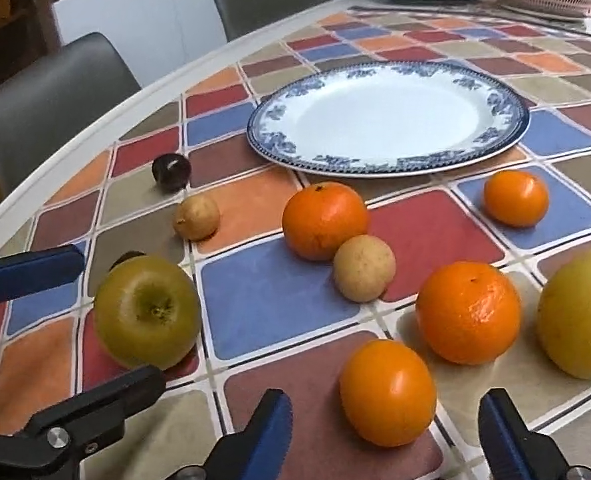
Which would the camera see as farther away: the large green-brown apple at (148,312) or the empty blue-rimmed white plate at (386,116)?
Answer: The empty blue-rimmed white plate
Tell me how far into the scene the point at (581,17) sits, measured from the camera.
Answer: About 574 mm
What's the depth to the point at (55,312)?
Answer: About 223 mm
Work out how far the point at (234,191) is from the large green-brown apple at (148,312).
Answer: About 132 mm
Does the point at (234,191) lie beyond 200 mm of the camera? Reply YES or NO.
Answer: YES
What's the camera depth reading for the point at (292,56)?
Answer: About 502 mm
